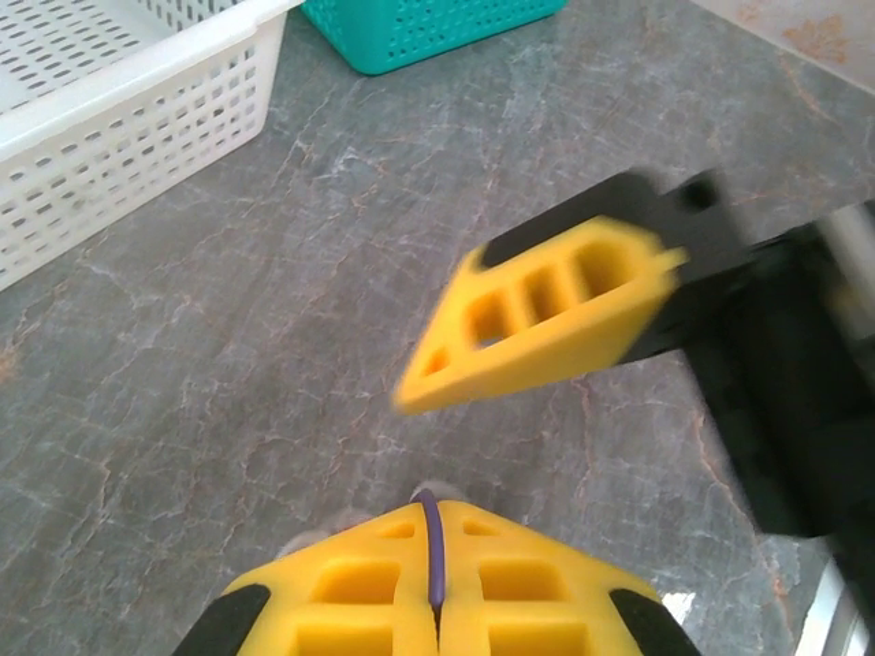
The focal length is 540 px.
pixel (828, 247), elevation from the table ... 17.8 cm
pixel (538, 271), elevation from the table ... 16.2 cm
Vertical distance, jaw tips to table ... 15.1 cm
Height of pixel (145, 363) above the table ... 0.0 cm
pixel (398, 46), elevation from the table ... 2.8 cm
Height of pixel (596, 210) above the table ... 17.2 cm
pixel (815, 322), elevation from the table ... 16.3 cm
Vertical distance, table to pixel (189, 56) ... 10.4 cm
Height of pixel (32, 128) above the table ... 10.4 cm
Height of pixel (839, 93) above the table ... 0.0 cm
